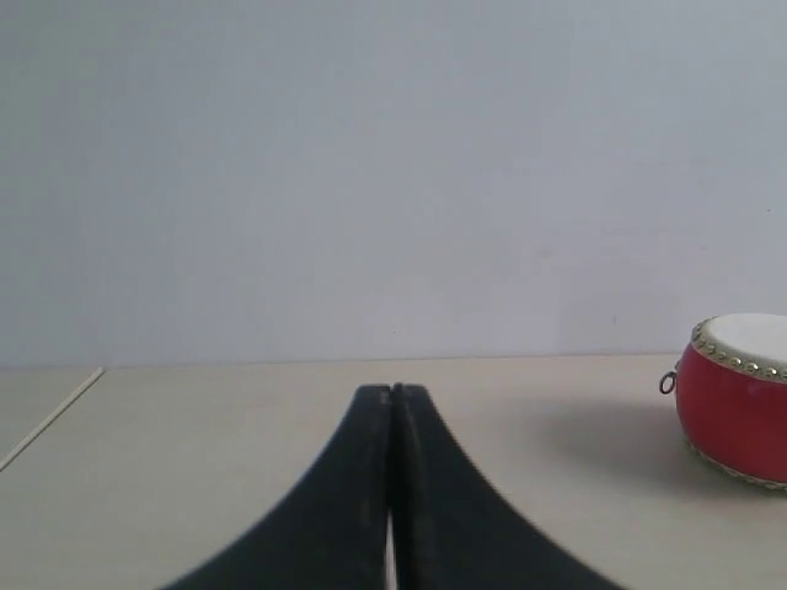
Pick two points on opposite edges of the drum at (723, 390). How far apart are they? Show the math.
Physical size ≈ 12.0 cm
Edges: (723, 316), (723, 467)
Size in the image = 467 − 316 = 151 px
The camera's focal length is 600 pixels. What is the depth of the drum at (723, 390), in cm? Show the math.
Depth = focal length × physical size ÷ size in the image = 600 × 12.0 ÷ 151 = 47.7 cm
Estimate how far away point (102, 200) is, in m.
0.63
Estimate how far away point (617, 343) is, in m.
0.69
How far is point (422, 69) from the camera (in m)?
0.58
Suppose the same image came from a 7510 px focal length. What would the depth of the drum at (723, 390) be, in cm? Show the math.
Depth = focal length × physical size ÷ size in the image = 7510 × 12.0 ÷ 151 = 596.8 cm
